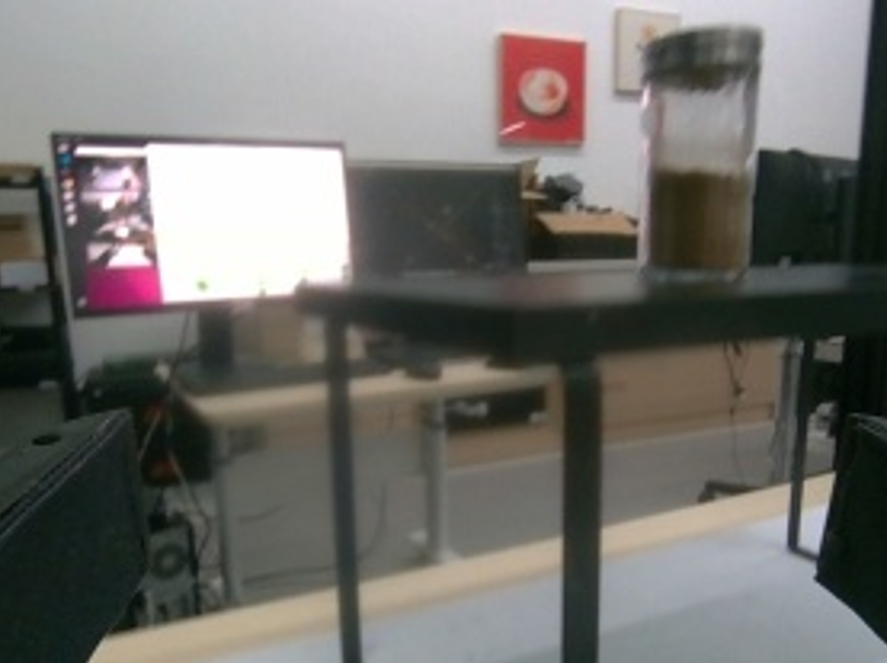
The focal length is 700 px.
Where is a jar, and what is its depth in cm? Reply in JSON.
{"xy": [699, 152], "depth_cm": 29.3}
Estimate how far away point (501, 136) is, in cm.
323.4
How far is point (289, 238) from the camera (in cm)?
154.0
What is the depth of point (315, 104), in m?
2.936
